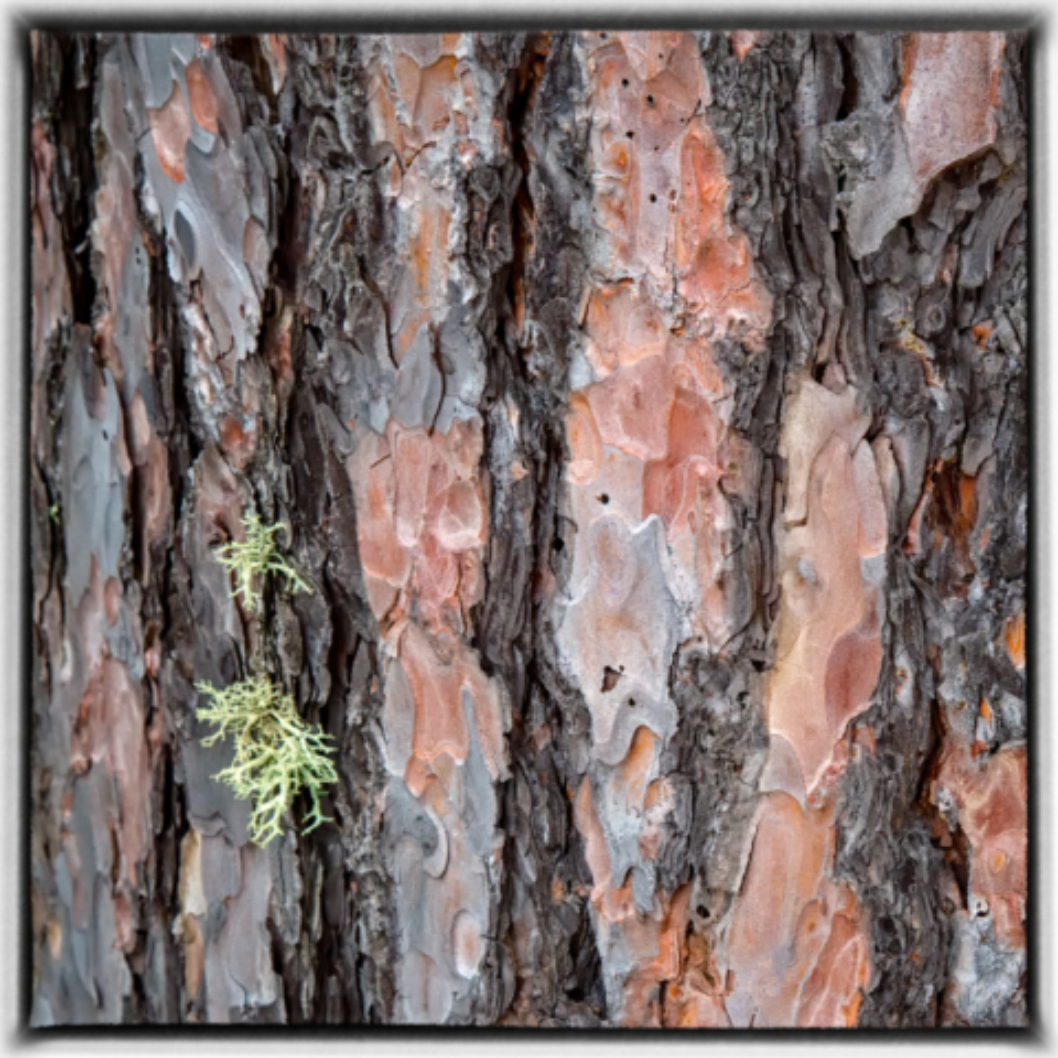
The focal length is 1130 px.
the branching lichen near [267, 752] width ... 0.045 m.
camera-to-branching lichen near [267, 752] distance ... 0.446 m.
